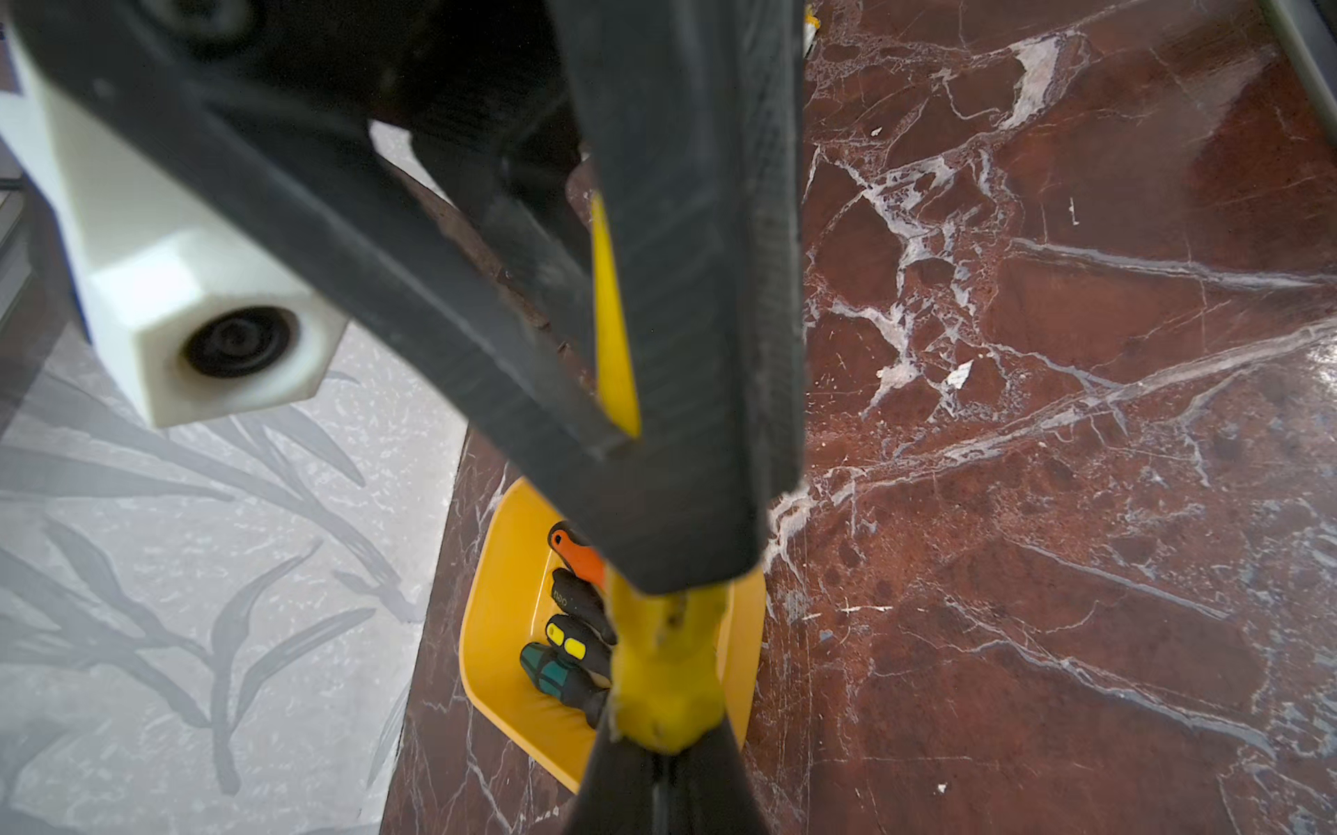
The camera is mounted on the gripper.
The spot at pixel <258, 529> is 17cm above the counter.
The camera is 29cm above the counter.
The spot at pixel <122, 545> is 25cm above the counter.
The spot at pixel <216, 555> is 19cm above the counter.
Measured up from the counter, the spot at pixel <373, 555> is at 6cm.
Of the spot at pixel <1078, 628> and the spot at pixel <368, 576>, the spot at pixel <1078, 628> is lower.
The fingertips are 21cm off the counter.
